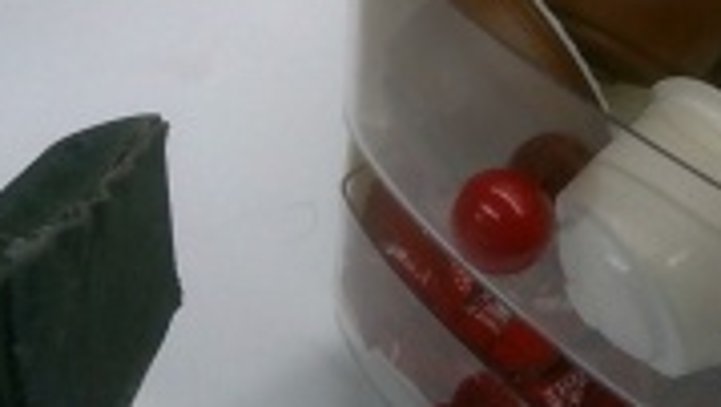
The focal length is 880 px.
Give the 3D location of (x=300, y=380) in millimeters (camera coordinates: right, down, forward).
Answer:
(-18, 53, 276)

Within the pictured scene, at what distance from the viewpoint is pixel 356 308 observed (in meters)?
0.24

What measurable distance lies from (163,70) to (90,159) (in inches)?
11.48

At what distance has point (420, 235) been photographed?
0.605 ft

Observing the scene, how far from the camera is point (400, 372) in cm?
23.1

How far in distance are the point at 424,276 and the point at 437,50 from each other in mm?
57

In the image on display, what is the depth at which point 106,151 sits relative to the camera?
8.6cm

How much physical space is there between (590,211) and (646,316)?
0.064ft

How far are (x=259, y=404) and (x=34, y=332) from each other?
20.8 cm

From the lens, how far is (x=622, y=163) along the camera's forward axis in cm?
13.6

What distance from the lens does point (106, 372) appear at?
0.268 ft

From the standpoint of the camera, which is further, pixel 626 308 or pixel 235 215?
pixel 235 215

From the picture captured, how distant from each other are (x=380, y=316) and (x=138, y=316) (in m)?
0.14

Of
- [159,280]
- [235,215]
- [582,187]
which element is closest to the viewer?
[159,280]

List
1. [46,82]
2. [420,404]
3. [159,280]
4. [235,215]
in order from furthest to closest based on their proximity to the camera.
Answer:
[46,82]
[235,215]
[420,404]
[159,280]

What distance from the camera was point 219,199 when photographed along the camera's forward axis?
0.32m

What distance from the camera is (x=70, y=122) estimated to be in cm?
34.4

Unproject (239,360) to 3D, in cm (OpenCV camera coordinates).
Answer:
(-3.7, 4.8, 28.0)

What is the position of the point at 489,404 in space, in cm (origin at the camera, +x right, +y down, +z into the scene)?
(2.9, 4.5, 20.1)

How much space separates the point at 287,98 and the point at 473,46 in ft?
0.71

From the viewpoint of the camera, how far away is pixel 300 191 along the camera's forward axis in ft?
1.07

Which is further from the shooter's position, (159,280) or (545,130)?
(545,130)
